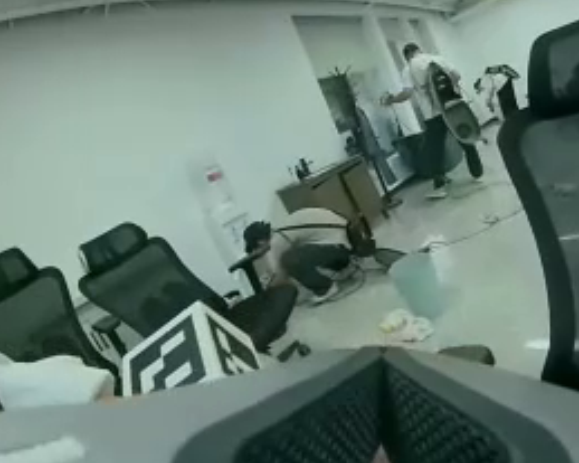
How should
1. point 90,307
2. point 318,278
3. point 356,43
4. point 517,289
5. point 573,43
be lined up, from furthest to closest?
point 356,43, point 318,278, point 90,307, point 517,289, point 573,43

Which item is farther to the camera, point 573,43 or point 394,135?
point 394,135

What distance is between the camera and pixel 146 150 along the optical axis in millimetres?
2806

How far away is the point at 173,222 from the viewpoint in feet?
9.447

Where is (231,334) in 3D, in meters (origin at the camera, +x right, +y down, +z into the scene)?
(-0.041, 0.071, 0.241)

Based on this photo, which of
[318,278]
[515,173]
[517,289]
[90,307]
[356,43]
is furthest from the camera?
[356,43]

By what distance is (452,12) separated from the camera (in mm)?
4728

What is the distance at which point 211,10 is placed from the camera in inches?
122.93

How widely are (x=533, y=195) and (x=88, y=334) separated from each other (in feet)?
7.588

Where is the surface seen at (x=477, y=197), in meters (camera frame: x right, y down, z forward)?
(1.751, -0.290, 2.836)

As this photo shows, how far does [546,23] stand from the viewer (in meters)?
3.657

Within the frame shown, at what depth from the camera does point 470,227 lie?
7.812 feet

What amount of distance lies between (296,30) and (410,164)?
241.6 centimetres

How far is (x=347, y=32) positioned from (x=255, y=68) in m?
1.840

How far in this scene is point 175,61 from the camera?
2942 mm

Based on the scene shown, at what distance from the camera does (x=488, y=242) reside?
204.3 cm

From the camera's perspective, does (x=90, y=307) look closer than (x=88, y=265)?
No

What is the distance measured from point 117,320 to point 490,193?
3.002 meters

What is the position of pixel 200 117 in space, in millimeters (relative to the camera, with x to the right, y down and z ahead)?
(-845, -1012, 3058)

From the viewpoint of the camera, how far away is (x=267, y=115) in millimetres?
3439

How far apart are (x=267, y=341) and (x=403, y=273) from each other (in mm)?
763

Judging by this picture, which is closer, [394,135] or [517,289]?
[517,289]

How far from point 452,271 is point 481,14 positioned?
511.5cm
